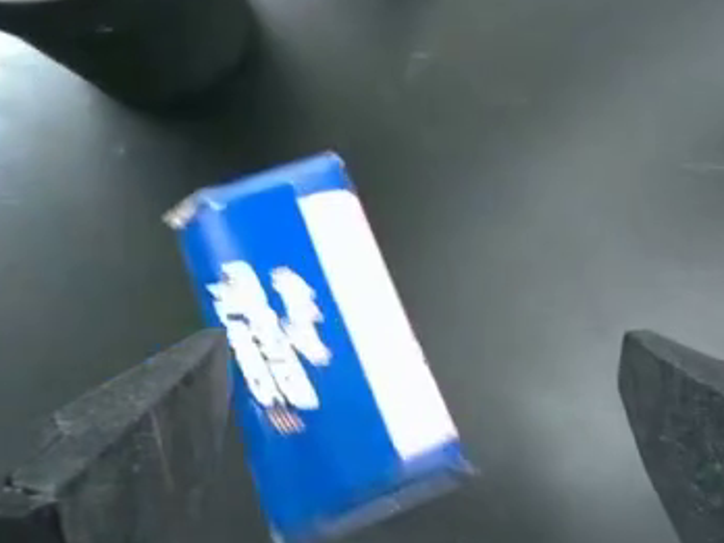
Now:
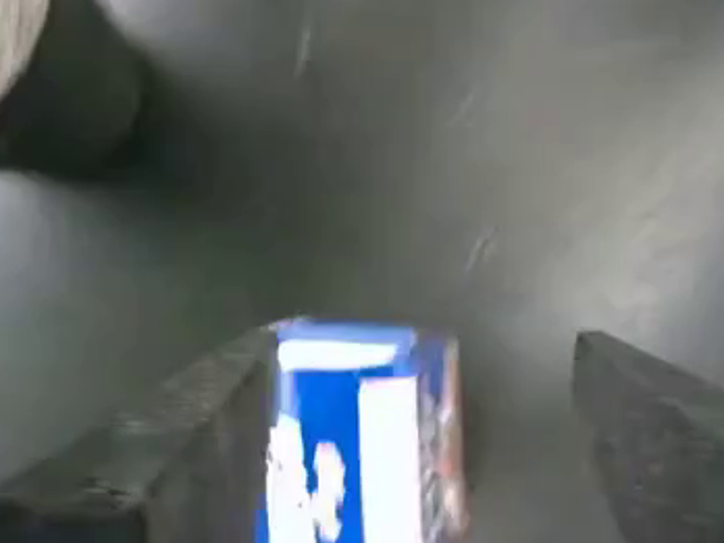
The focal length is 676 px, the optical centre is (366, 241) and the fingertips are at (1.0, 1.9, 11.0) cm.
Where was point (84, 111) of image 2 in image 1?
[184, 41]
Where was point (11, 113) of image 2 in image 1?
out of view
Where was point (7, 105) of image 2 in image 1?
out of view
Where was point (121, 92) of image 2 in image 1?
[224, 38]
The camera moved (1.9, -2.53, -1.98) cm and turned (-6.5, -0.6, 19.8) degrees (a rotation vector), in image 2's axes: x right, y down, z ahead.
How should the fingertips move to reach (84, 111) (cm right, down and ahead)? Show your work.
Same point in image 1: (184, 41)
Lens distortion: small
With the camera's turn undone = (184, 41) rotated by (6.5, 0.6, -19.8) degrees = (113, 33)
Parallax in y = 33 - 111 = -78 px
Pixels from centre = 33 - 241 = -208 px
Depth = (focal length · move down - pixels from centre · move ahead) / parallax = (676 · (-2.53) - (-208) · (-1.98)) / (-78) = (-1710.28 - 411.84) / (-78) = -2122.12 / (-78) = 27.2 cm
Right of the camera = (x - centre x) · depth / focal length = (84 - 366) · 27.2 / 676 = -11.3 cm
Down from the camera = (y - centre y) · depth / focal length = (111 - 241) · 27.2 / 676 = -5.2 cm
Offset = (right, down, depth) - fingertips = (-11.3, -5.2, 27.2) - (1.0, 1.9, 11.0) = (-12.3, -7.1, 16.2) cm
Between the fingers? no
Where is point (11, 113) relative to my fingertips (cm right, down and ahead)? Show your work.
Same point in image 1: out of view, so can't triangulate
Depth ≈ 22.0 cm
Right of the camera = (x - centre x) · depth / focal length = (11 - 366) · 22.0 / 676 = -11.6 cm
Down from the camera = (y - centre y) · depth / focal length = (113 - 241) · 22.0 / 676 = -4.2 cm
Offset = (right, down, depth) - fingertips = (-11.6, -4.2, 22.0) - (1.0, 1.9, 11.0) = (-12.6, -6.1, 11.0) cm
Between the fingers? no
